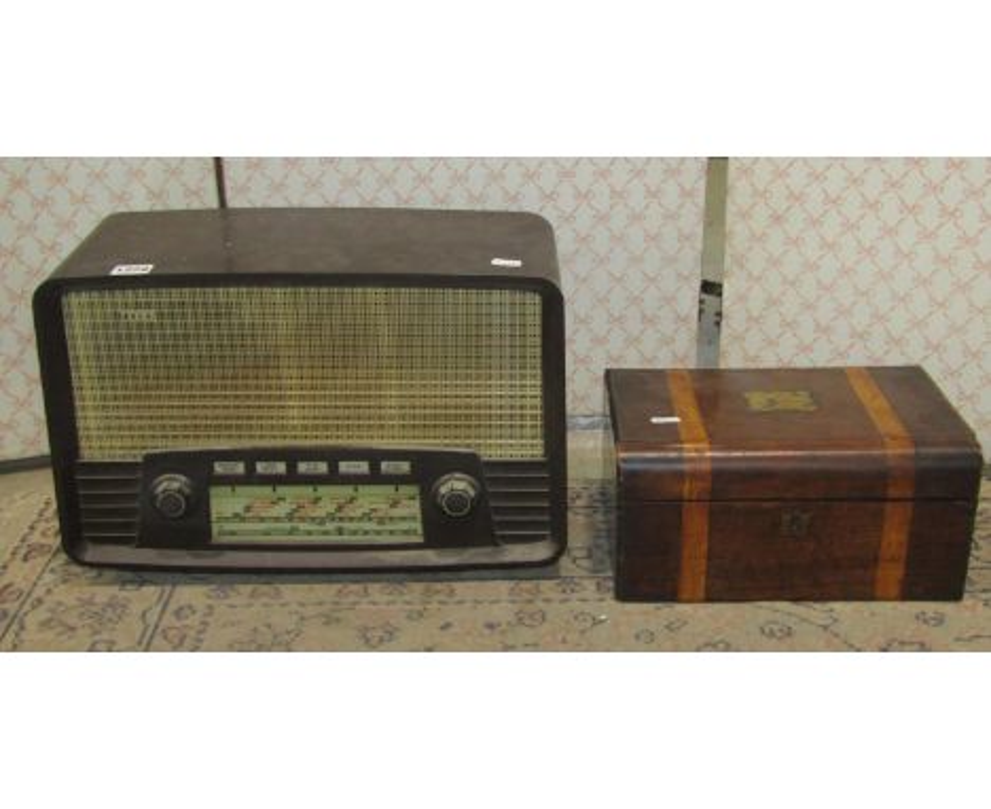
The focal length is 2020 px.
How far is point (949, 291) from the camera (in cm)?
222.1
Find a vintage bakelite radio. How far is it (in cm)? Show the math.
Location: (310, 388)
Opposite edges: (43, 384), (560, 392)
Apparent size = √((560 − 43)² + (392 − 384)²) = 517 px
Physical size ≈ 49.4 cm
Distance from the camera = focal length × physical size / apparent size = 2020 × 49.4 / 517 = 193.0 cm
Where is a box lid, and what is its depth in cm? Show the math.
Location: (788, 435)
Opposite edges: (615, 426), (979, 447)
Apparent size = √((979 − 615)² + (447 − 426)²) = 365 px
Physical size ≈ 35.1 cm
Distance from the camera = focal length × physical size / apparent size = 2020 × 35.1 / 365 = 194.3 cm
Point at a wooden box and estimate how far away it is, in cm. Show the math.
Location: (788, 486)
Opposite edges: (619, 477), (975, 494)
Apparent size = √((975 − 619)² + (494 − 477)²) = 356 px
Physical size ≈ 34.4 cm
Distance from the camera = focal length × physical size / apparent size = 2020 × 34.4 / 356 = 195.2 cm
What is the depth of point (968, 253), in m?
2.198
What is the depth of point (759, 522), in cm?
194.6
